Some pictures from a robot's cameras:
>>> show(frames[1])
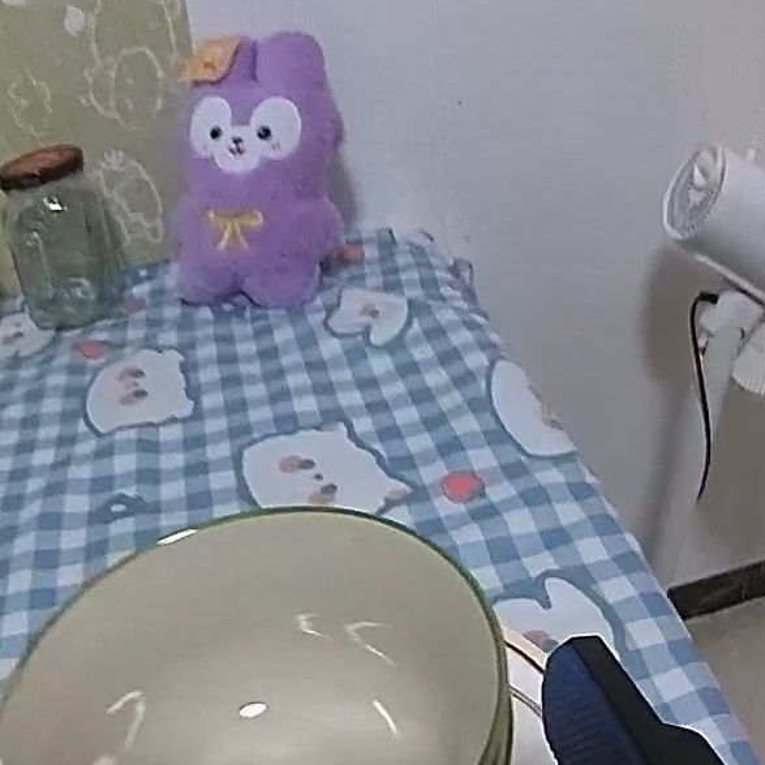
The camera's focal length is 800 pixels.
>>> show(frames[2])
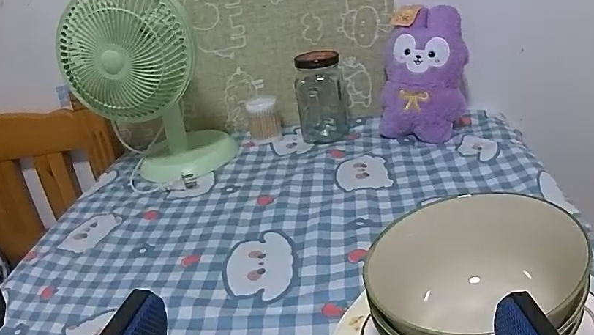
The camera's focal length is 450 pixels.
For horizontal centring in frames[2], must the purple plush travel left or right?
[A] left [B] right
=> A
